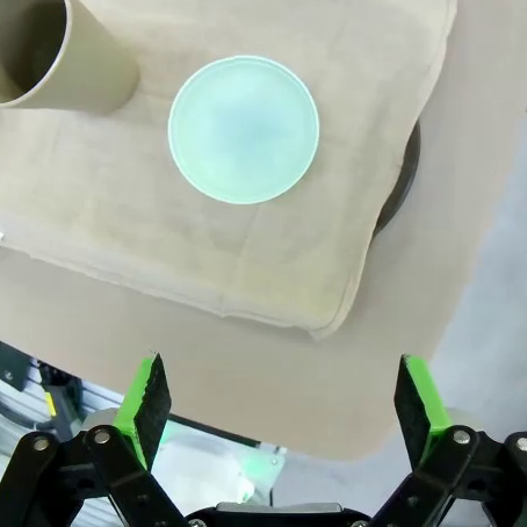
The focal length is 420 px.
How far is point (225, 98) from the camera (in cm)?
32.9
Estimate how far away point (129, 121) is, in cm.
35.3
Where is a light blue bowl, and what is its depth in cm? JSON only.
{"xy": [244, 115], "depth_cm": 33.6}
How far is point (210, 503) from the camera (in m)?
0.484
